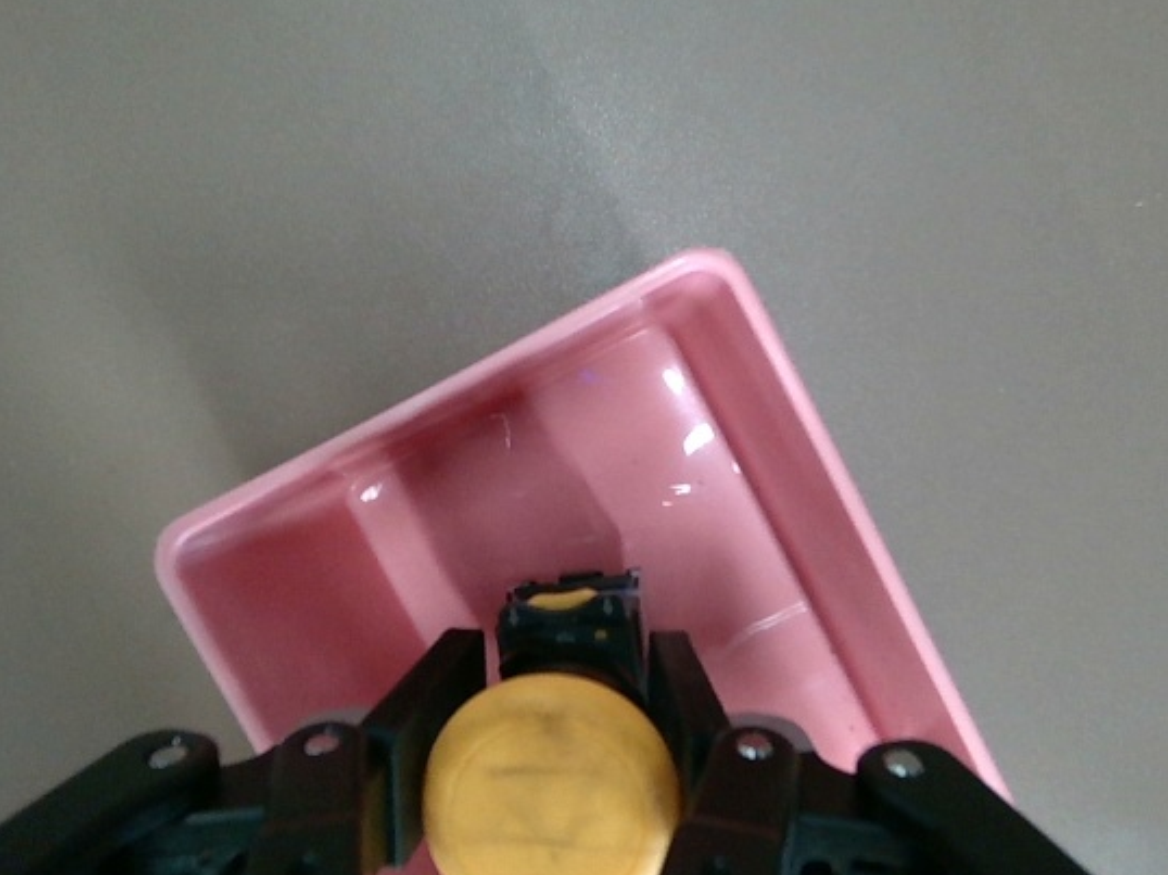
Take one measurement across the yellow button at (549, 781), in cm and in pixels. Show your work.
Real size ≈ 3.7 cm
Edges: (426, 781), (678, 781)
Apparent size = 678 - 426 = 252 px
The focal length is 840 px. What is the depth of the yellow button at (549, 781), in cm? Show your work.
Depth = focal length * real size / apparent size = 840 * 3.7 / 252 = 12.3 cm
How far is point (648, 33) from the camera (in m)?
0.20
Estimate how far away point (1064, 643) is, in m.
0.22
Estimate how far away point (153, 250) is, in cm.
20.3
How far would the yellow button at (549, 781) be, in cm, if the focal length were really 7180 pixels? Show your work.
Depth = focal length * real size / apparent size = 7180 * 3.7 / 252 = 105.4 cm
